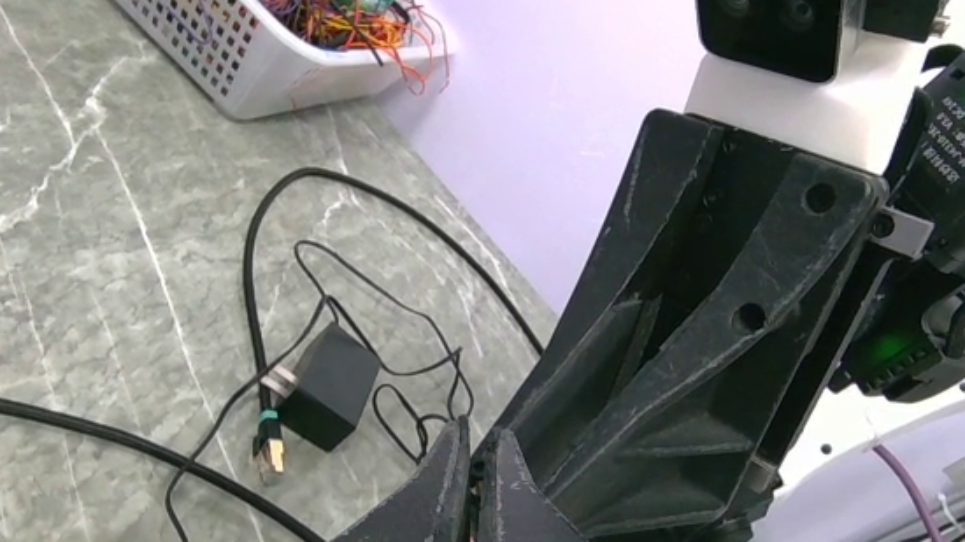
Q1. How much more forward travel do the fingers need to be level with the black power adapter at pixel (328, 390) in cm?
A1. 16.5

Q2. Which way is the black power adapter at pixel (328, 390) from the gripper, left or right?
A2. left

